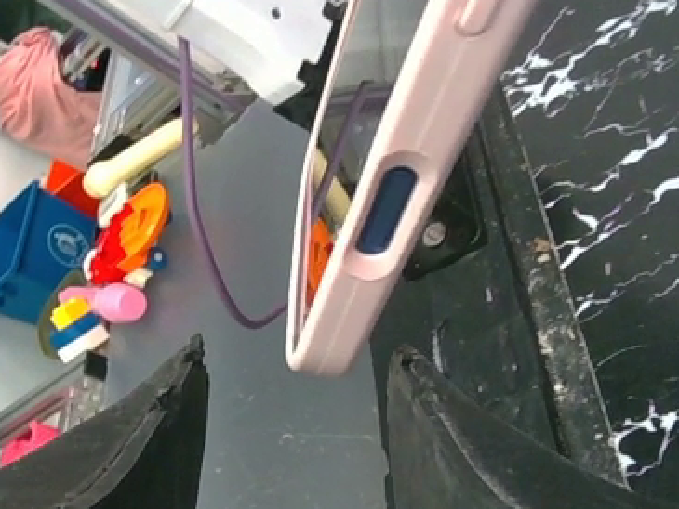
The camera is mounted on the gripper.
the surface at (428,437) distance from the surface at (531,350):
366 millimeters
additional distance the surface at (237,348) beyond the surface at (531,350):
210 millimeters
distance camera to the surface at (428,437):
96 millimeters
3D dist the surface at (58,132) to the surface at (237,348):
919 millimeters
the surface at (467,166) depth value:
547 millimeters
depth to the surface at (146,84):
1038 millimeters
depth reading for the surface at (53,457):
85 millimeters
